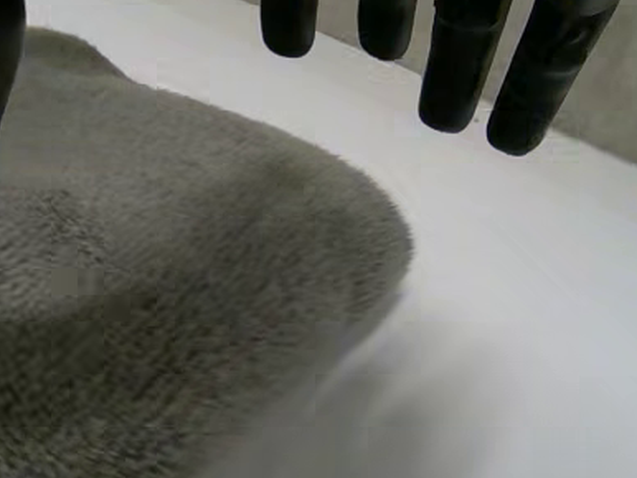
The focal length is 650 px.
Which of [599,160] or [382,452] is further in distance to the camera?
[599,160]

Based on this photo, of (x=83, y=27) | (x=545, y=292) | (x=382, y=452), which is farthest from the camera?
(x=83, y=27)

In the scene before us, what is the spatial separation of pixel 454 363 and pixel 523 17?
0.465 m

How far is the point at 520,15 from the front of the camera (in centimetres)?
65.8

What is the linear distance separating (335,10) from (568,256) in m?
0.453

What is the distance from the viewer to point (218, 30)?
0.682 metres

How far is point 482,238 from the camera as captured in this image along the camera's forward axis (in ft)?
1.366

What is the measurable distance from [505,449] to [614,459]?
0.052 metres

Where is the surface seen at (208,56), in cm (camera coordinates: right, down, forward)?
(-10.0, -16.4, 59.3)

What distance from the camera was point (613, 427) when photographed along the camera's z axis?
0.297 meters

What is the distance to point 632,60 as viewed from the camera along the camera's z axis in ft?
2.020

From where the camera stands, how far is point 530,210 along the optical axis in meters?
0.476

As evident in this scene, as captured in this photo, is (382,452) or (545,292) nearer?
(382,452)

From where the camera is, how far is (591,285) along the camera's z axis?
40.5 centimetres

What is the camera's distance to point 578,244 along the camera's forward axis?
0.449m

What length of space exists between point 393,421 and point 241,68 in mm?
410

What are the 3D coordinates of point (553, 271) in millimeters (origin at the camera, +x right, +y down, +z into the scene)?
(141, 20, 406)

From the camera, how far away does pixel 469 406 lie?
0.279m

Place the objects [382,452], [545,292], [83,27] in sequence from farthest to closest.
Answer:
[83,27], [545,292], [382,452]

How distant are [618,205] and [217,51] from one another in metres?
0.369

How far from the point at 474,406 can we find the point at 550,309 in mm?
110

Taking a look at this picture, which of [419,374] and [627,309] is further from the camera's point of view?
[627,309]

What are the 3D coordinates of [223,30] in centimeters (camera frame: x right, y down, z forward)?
(-10.0, -21.6, 68.6)
